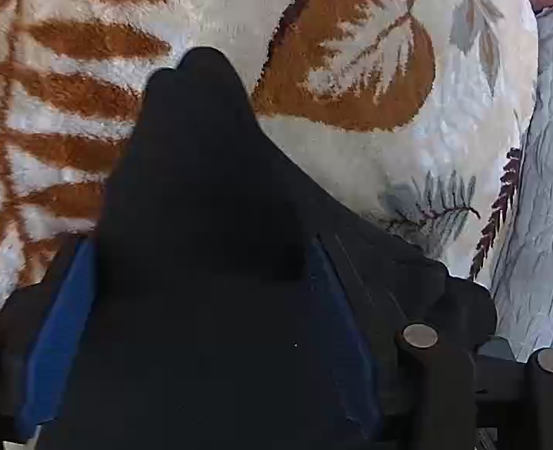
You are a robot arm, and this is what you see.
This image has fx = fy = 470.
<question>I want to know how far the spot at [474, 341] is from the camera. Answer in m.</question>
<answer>0.237 m.</answer>
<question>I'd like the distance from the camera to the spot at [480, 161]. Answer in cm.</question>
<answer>38.3 cm.</answer>
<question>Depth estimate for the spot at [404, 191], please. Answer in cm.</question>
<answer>28.7 cm.</answer>
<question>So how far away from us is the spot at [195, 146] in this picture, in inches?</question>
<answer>5.4 in.</answer>
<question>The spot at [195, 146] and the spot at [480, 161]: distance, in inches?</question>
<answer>12.6 in.</answer>
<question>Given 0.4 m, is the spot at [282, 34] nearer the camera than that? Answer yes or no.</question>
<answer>Yes.</answer>
